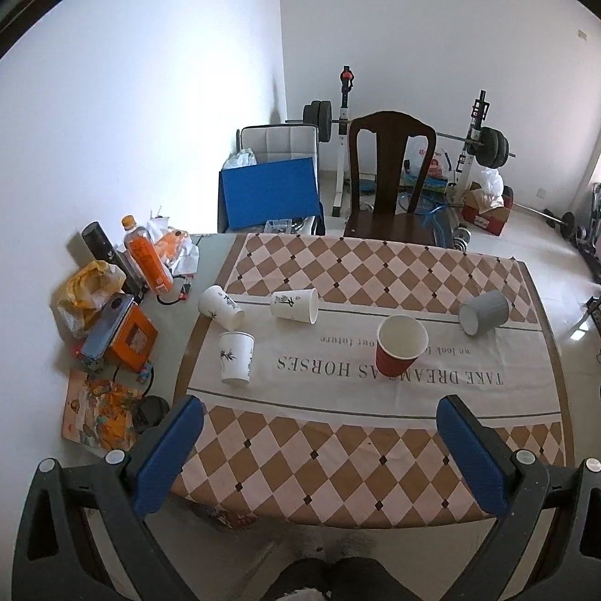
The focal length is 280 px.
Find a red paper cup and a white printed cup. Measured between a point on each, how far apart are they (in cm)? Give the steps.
Red paper cup: at (402, 336), depth ≈ 49.5 cm
White printed cup: at (237, 345), depth ≈ 51.9 cm
Offset in the image plane ≈ 30.4 cm
Depth offset = 51.9 - 49.5 = 2.4 cm
Total distance = √(offset in the image plane² + depth offset²) = √(30.4² + 2.4²) = 30.5 cm
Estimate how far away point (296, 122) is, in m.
1.889
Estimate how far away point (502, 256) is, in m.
1.829
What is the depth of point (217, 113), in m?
0.960
